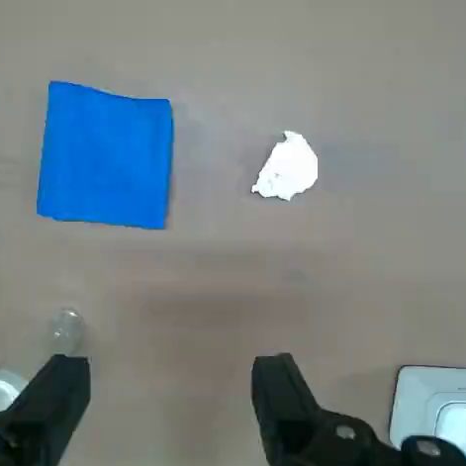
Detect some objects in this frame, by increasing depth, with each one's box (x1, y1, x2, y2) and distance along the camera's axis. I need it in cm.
1. blue cloth: [37, 81, 173, 229]; 53.7 cm
2. crumpled white paper: [251, 131, 318, 201]; 54.2 cm

